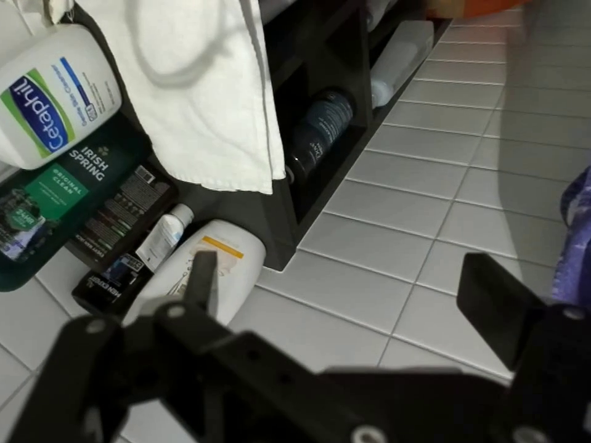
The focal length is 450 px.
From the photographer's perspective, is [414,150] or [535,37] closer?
[414,150]

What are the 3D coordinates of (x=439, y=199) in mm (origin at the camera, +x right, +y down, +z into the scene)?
(191, -30, 625)

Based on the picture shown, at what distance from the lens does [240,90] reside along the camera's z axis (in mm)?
383

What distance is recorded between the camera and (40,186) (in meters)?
0.431

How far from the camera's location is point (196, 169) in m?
0.480

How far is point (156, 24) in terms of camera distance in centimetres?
37.5

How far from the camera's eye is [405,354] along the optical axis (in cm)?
47.8

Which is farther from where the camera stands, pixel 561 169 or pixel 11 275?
pixel 561 169

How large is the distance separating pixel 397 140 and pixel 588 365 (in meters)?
0.661

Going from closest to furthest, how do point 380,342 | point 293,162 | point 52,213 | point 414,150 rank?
1. point 52,213
2. point 380,342
3. point 293,162
4. point 414,150

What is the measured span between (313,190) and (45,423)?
563 mm

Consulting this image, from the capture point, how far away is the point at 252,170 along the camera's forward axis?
0.447 m

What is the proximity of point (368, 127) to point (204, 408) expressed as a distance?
26.08 inches

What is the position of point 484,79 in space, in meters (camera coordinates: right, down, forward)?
(0.322, -0.244, 0.805)

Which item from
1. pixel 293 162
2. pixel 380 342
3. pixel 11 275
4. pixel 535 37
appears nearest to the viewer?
pixel 11 275

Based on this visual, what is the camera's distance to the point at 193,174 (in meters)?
0.487

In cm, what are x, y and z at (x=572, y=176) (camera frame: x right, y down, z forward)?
(35.5, -5.8, 61.5)

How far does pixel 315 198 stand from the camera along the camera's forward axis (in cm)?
62.3

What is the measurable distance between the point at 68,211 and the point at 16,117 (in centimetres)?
10.1

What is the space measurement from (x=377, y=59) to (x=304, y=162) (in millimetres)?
251

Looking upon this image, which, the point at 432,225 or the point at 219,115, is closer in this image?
the point at 219,115

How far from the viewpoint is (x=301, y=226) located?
0.596m

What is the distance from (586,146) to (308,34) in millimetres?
415
